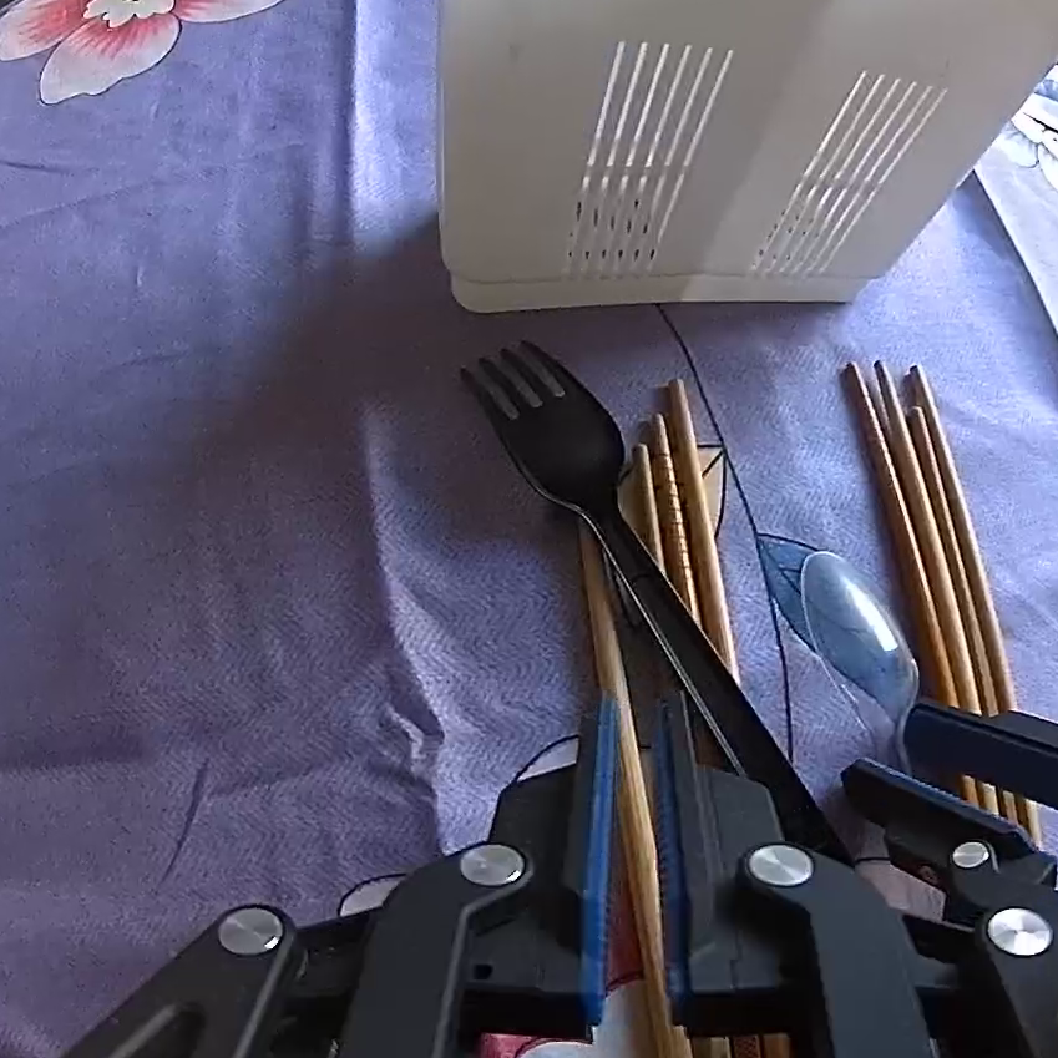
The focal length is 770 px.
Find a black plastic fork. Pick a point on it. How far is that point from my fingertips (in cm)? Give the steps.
Where the fingertips would meet: pixel (628, 730), depth ≈ 13.1 cm
Black plastic fork: pixel (556, 430), depth ≈ 19.1 cm
Ahead = object depth − fingertip depth = 19.1 − 13.1 = 6.0 cm
Right of the fingertips ≈ -1.8 cm
Down from the fingertips ≈ -6.0 cm
Straight-line distance = √(ahead² + right² + down²) = √(6.0² + (-1.8)² + (-6.0)²) = 8.7 cm
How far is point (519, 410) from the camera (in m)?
0.193
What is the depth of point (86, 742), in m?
0.145
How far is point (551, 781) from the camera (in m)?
0.098
